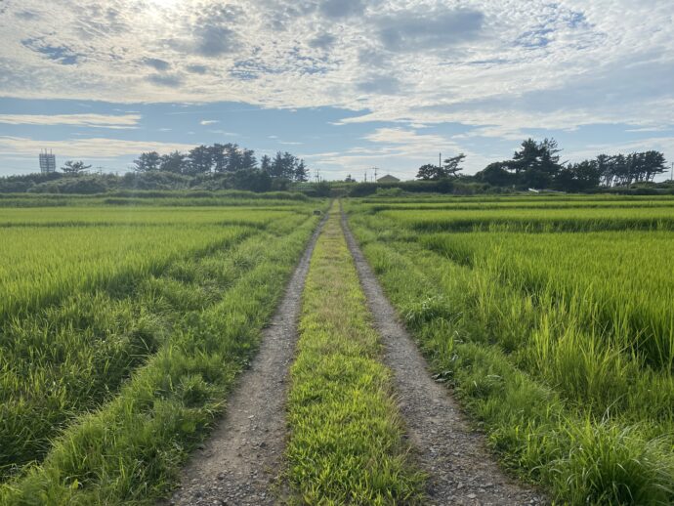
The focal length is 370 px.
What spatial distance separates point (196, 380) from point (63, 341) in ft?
6.54

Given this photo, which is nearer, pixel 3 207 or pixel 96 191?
pixel 3 207

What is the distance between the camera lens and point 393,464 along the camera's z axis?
283 cm

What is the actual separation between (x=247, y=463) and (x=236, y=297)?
448cm

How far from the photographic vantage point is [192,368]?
14.4 feet

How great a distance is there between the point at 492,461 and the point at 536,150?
75104 millimetres

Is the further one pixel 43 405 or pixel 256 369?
pixel 256 369

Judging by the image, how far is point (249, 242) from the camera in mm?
13688

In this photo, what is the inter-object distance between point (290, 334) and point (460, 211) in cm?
1951

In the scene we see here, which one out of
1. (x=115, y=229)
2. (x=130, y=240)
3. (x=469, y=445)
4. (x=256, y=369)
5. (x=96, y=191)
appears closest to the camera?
(x=469, y=445)

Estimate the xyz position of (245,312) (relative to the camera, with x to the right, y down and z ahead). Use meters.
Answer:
(-1.61, 1.04, 6.48)

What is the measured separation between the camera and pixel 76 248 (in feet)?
31.6

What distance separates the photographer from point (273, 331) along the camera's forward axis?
5.97 metres

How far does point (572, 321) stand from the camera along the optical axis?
468 cm

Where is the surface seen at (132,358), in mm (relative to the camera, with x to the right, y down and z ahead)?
(-2683, 1390, 4828)

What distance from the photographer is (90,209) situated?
101 ft

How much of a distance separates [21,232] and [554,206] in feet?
97.4

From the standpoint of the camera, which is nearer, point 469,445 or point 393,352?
point 469,445

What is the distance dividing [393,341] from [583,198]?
3801 cm

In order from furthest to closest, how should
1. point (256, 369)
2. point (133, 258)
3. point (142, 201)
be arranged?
point (142, 201) → point (133, 258) → point (256, 369)

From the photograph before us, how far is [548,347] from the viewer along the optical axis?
4434mm

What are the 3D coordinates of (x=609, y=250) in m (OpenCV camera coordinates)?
(6.48, -0.06, 8.77)

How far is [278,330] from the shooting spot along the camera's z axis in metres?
6.01
